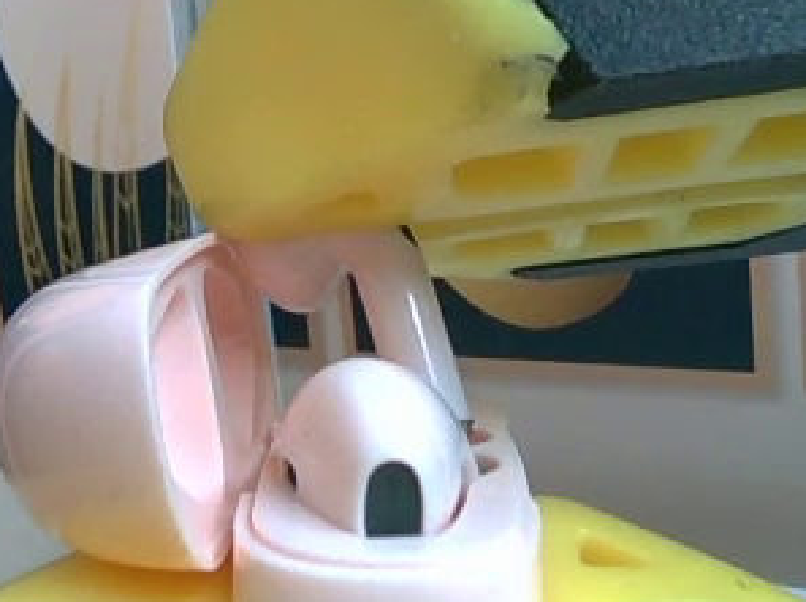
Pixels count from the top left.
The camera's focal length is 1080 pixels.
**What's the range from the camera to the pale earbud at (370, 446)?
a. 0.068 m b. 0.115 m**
a

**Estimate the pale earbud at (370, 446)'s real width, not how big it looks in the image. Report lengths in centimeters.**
1.3 cm

